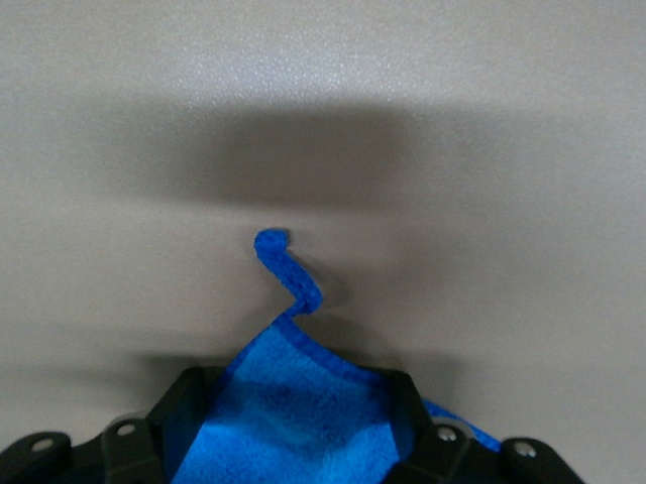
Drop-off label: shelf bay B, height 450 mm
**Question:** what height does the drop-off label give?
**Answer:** 450 mm

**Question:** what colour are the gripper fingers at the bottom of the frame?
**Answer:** The gripper fingers are black.

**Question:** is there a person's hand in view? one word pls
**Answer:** No

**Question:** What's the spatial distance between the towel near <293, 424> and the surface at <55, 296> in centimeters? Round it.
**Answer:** 10 cm

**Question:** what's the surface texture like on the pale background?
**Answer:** It has a fine, slightly pebbled texture.

